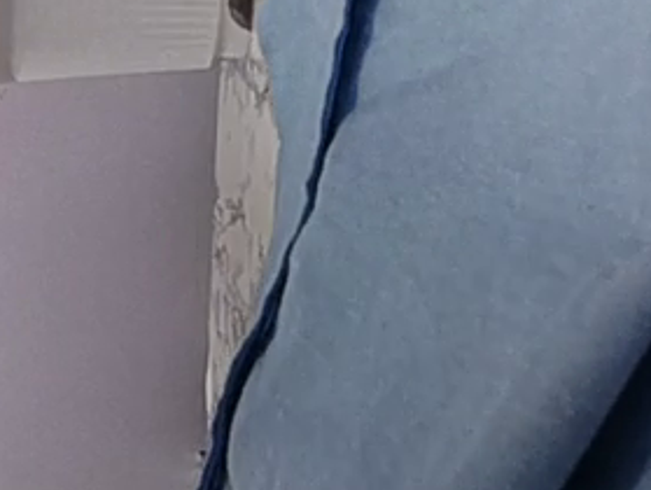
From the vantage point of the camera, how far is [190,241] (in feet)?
2.562

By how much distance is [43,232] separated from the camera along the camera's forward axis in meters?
0.745

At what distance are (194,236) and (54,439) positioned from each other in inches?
9.83

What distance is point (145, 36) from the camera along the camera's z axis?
0.506 metres

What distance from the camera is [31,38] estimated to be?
477 mm

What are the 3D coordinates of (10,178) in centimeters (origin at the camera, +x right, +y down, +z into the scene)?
(-30.1, -6.8, 73.2)

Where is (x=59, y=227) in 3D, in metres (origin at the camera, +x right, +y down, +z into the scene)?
(-0.256, -0.020, 0.749)

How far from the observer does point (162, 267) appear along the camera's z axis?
2.549 ft

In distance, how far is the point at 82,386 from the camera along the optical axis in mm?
770

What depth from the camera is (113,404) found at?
0.779m

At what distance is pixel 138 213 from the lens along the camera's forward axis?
2.514 ft

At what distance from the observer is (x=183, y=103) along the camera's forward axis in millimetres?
766

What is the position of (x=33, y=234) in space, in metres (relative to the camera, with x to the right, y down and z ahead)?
(-0.281, -0.014, 0.743)

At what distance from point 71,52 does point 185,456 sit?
462mm
